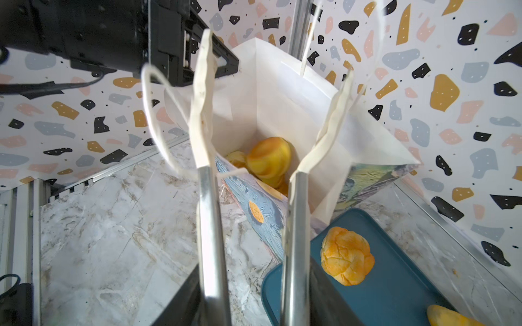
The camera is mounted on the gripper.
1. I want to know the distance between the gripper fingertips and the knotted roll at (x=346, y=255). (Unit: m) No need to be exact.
0.28 m, roughly.
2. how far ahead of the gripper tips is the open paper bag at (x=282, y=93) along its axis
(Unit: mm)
195 mm in the pointing direction.
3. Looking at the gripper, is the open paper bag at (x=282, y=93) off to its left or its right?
Hmm, right.
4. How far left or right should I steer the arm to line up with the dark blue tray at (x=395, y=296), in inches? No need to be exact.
10 in right, roughly.
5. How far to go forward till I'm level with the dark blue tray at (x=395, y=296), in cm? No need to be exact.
About 12 cm along the axis.
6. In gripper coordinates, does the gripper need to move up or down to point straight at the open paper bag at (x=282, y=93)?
Go up.
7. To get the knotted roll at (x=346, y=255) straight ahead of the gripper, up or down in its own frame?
You'd move down.
